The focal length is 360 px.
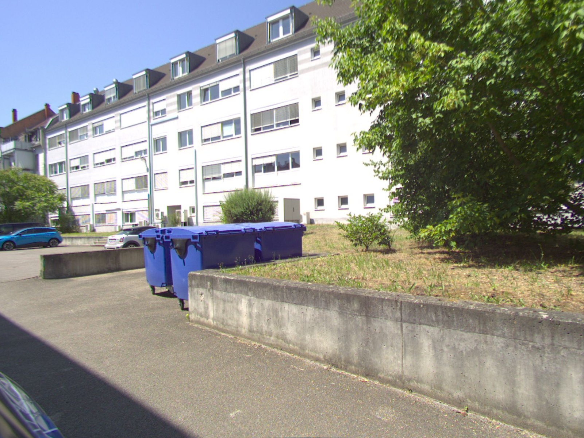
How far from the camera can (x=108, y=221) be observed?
3735 centimetres

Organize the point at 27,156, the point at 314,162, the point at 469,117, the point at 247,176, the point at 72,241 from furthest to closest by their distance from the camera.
1. the point at 27,156
2. the point at 72,241
3. the point at 247,176
4. the point at 314,162
5. the point at 469,117

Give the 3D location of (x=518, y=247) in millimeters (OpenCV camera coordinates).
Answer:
(4127, 502, 6434)

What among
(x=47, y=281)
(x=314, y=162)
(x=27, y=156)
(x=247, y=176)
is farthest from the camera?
(x=27, y=156)

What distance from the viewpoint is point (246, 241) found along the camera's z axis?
6.03m

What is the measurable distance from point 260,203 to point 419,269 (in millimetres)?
15814

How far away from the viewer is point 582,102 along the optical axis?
4.24 meters

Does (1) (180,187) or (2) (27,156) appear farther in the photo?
(2) (27,156)

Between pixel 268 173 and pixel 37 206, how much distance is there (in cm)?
2571

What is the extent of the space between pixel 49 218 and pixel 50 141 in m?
8.97

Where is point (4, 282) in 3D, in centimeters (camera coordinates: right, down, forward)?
(-735, 157, 971)

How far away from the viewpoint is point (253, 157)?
2575 cm

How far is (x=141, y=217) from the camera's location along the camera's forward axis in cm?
3408

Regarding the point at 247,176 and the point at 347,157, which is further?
the point at 247,176

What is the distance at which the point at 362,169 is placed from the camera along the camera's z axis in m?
20.8

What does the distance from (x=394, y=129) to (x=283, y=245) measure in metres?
2.78

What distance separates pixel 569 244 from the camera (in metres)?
6.29

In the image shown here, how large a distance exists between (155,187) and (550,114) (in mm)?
32043

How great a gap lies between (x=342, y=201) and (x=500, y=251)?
1589cm

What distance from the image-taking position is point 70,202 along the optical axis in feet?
138

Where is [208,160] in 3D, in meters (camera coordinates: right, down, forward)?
(-6.35, -4.37, 28.46)

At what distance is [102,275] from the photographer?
10746 millimetres

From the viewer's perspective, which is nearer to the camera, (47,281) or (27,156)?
(47,281)
